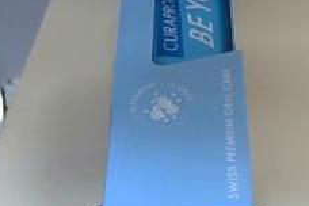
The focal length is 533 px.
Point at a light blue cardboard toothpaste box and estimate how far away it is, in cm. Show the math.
Location: (178, 148)
Endpoints: (112, 81), (244, 81)
Size in pixels = 244 - 112 = 132 px
Actual size ≈ 3.6 cm
Depth = focal length * actual size / size in pixels = 533 * 3.6 / 132 = 14.5 cm
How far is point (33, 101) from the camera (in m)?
0.193
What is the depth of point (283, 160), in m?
0.185
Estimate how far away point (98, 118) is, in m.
0.190
